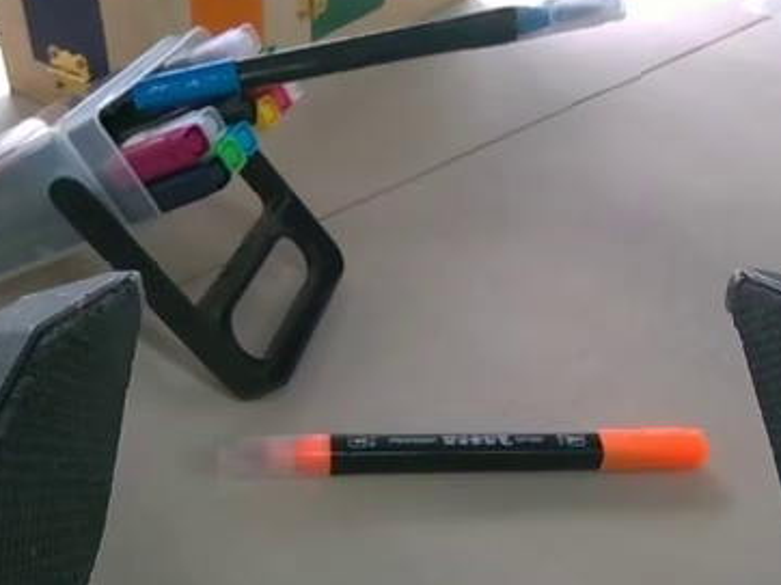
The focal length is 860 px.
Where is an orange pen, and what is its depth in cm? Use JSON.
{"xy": [473, 447], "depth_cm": 24.6}
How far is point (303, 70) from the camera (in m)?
0.24
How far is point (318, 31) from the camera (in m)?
0.45
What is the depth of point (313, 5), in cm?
43.9
